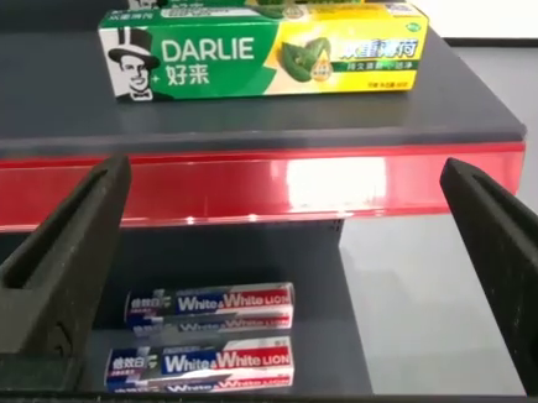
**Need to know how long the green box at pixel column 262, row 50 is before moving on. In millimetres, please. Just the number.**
189

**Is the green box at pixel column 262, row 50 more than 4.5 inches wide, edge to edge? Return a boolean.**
False

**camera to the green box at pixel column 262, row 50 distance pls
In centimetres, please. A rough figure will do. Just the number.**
24

